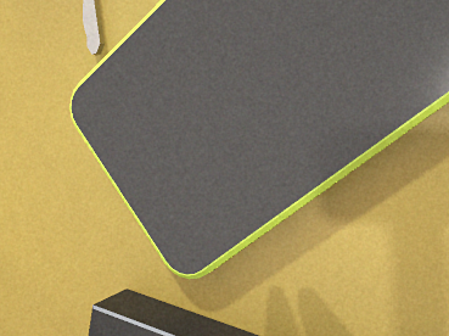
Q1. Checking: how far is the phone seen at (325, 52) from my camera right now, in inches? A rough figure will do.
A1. Approximately 6 inches.

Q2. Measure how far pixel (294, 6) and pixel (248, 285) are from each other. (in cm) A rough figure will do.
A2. Roughly 9 centimetres.

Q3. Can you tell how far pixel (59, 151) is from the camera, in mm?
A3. 195 millimetres.

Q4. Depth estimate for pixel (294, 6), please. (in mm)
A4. It's about 149 millimetres away.

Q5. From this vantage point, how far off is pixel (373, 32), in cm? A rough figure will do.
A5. The depth is 14 centimetres.

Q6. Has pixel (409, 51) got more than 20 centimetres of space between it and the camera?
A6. no

